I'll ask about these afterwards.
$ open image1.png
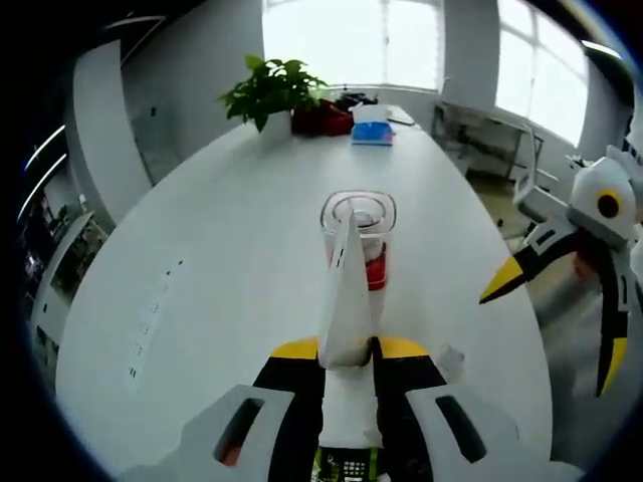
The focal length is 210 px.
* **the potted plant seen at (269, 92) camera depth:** 0.545m.
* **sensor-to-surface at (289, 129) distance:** 0.726m.
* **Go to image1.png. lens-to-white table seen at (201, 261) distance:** 0.305m.
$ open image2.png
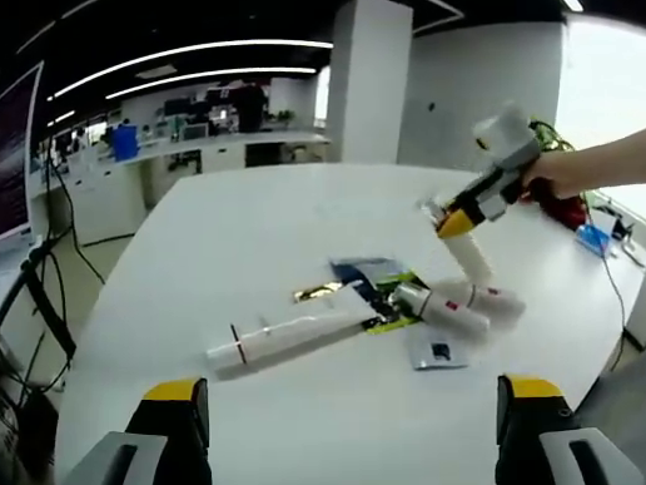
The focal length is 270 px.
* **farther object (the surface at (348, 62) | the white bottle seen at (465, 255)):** The surface at (348, 62).
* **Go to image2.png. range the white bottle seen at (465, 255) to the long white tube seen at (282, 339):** 0.259m.
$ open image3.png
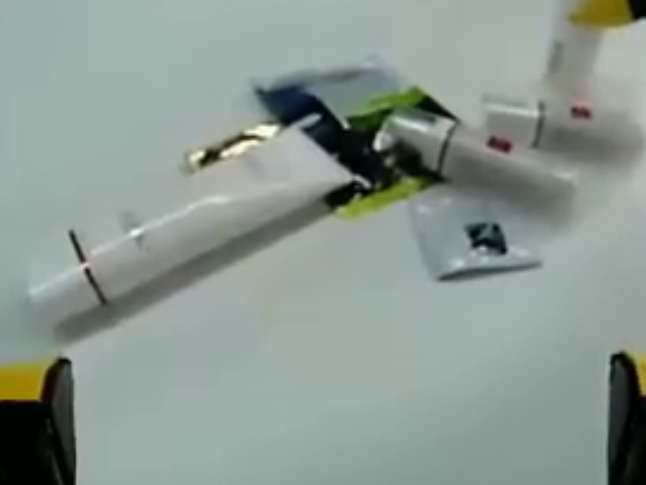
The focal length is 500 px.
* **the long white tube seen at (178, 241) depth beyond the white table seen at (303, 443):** 0.048m.
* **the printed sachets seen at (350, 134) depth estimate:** 0.326m.
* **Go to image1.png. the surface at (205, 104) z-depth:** 1.563m.
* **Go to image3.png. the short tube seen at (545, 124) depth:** 0.305m.
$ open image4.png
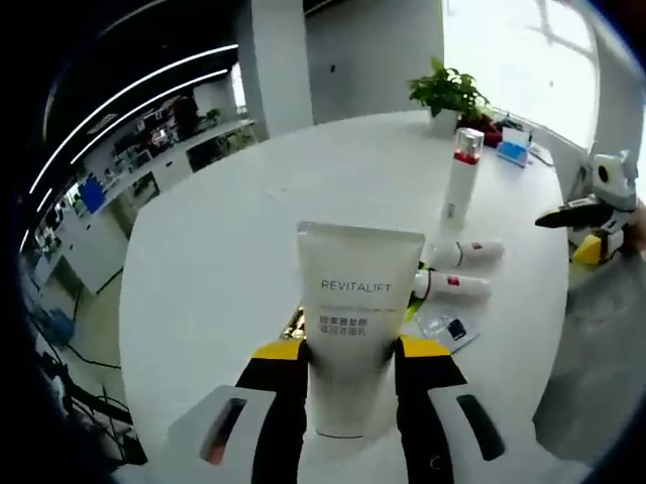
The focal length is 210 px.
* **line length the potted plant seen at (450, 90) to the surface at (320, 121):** 2.907m.
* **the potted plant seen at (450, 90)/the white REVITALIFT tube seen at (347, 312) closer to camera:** The white REVITALIFT tube.
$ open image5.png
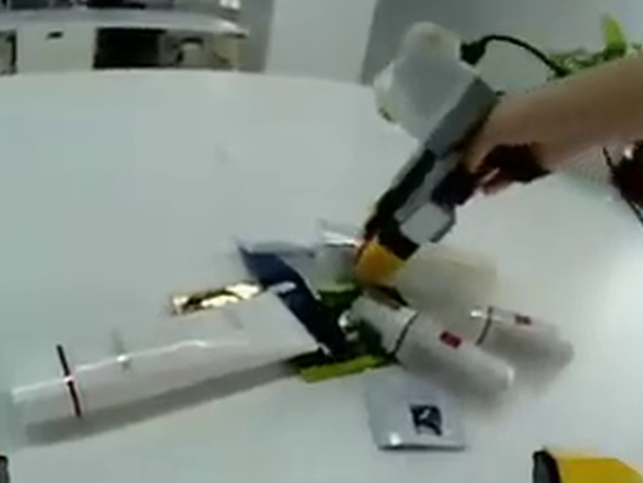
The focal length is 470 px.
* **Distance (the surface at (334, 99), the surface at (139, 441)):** 0.912m.
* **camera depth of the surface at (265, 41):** 2.666m.
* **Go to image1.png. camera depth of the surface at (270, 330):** 0.226m.
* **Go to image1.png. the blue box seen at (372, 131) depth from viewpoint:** 0.599m.
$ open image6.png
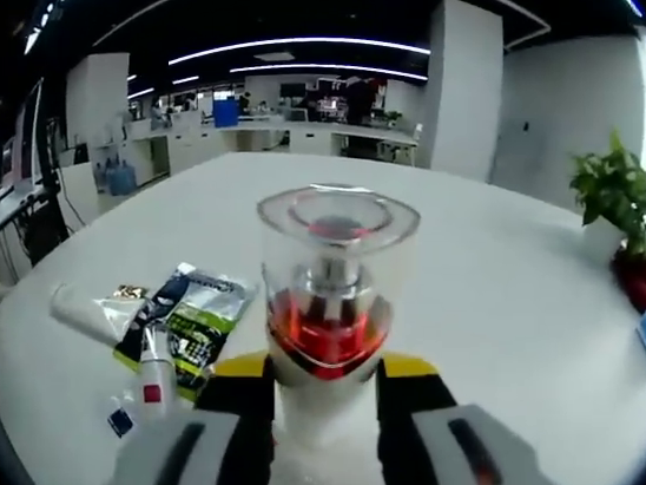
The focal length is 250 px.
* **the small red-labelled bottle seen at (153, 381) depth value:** 0.125m.
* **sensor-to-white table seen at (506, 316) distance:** 0.234m.
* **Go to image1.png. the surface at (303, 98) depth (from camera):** 0.646m.
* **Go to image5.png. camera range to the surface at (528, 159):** 0.318m.
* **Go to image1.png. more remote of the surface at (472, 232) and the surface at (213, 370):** The surface at (472, 232).
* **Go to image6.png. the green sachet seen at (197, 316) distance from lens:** 0.220m.
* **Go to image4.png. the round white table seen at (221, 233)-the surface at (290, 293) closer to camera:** The surface at (290, 293).
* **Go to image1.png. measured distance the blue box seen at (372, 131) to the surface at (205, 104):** 2.225m.
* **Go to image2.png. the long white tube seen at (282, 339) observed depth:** 0.243m.
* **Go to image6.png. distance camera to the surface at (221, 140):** 2.314m.
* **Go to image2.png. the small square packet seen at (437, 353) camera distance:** 0.243m.
